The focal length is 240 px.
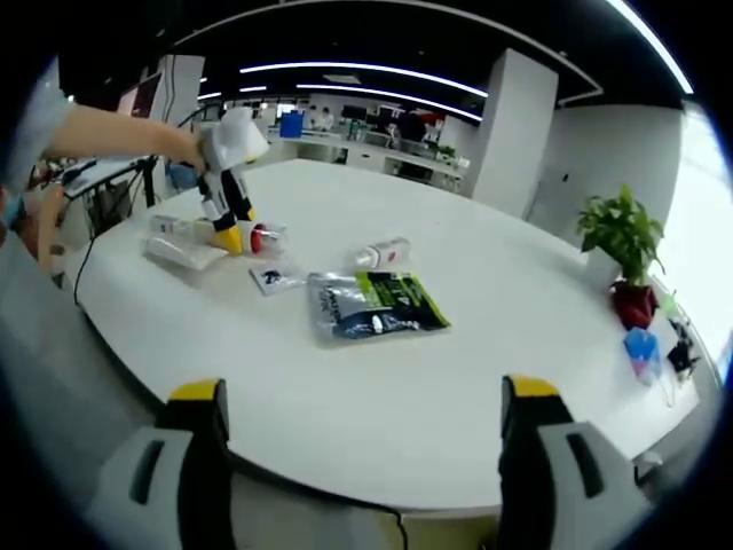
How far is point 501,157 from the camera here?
6.709 feet

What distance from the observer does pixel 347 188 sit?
0.73 m

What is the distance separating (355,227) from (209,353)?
359 millimetres

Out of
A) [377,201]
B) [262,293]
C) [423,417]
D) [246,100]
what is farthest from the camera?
[246,100]

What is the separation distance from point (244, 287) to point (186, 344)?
0.11m

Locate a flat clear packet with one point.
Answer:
[275, 277]

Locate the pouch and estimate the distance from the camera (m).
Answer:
(376, 305), 0.279 m

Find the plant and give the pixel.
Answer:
(624, 246)

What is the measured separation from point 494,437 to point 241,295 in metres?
0.31

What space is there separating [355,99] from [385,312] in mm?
5609

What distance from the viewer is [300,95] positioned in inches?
164.22

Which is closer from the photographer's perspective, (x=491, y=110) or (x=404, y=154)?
(x=491, y=110)

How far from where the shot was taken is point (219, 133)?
210 millimetres

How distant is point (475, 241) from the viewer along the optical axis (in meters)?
0.55

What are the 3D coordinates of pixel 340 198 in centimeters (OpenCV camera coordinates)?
(-6.3, -20.0, 61.8)

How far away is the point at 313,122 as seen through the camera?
4449 millimetres

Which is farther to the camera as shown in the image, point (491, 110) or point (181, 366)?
point (491, 110)

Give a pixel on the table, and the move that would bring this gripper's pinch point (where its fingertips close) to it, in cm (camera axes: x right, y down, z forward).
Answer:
(480, 378), offset (11.1, 5.5, 8.8)

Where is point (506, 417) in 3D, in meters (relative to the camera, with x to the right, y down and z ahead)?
(0.058, 0.059, 0.072)

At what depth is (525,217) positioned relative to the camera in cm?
249.1

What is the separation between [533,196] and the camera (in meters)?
2.45
